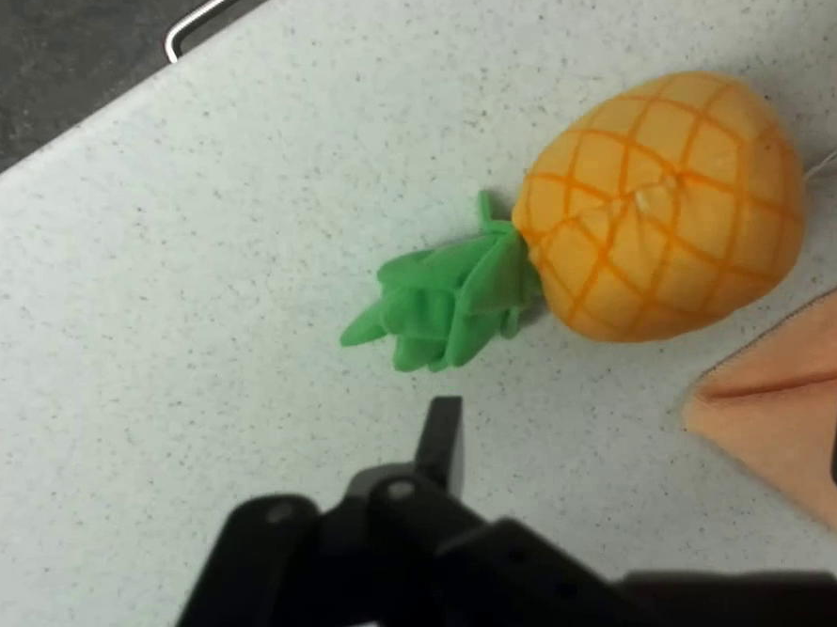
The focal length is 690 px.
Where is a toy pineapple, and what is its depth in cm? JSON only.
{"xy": [652, 233], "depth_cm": 21.5}
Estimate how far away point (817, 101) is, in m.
0.270
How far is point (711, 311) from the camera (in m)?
0.233
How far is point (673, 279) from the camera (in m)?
0.221
